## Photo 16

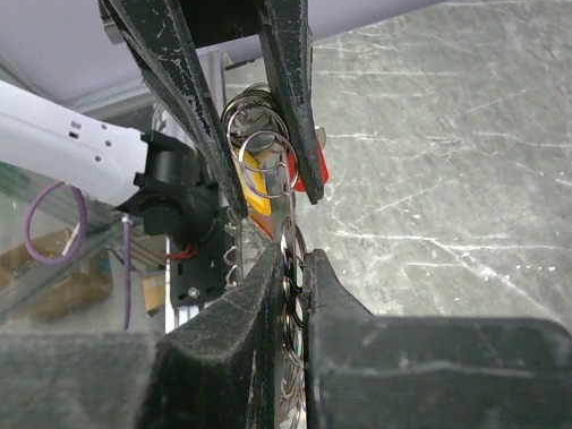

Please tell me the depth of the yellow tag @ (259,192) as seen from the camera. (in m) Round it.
around 0.16 m
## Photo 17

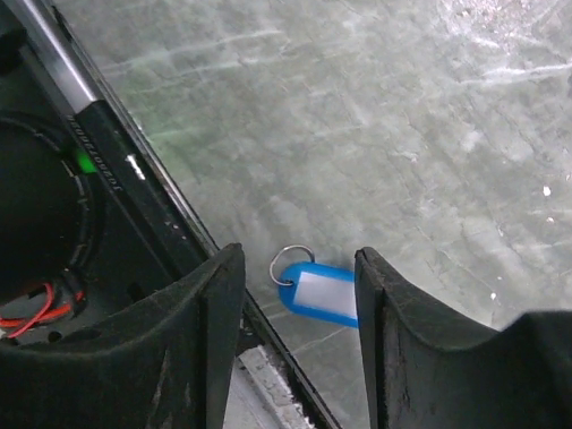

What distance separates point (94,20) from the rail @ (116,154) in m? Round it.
around 0.05 m
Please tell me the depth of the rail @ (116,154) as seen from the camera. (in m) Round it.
around 0.17 m
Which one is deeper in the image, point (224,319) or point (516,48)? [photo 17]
point (516,48)
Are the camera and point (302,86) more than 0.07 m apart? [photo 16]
yep
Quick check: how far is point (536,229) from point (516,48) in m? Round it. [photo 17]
around 0.07 m
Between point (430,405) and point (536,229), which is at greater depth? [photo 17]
point (536,229)
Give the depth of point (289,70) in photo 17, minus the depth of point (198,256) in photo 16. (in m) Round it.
-0.38 m
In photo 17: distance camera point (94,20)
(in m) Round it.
around 0.17 m
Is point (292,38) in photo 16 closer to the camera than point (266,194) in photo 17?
yep
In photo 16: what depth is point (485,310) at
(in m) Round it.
around 0.43 m
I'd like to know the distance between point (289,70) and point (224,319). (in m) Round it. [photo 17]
around 0.09 m
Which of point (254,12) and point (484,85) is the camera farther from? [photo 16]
point (484,85)
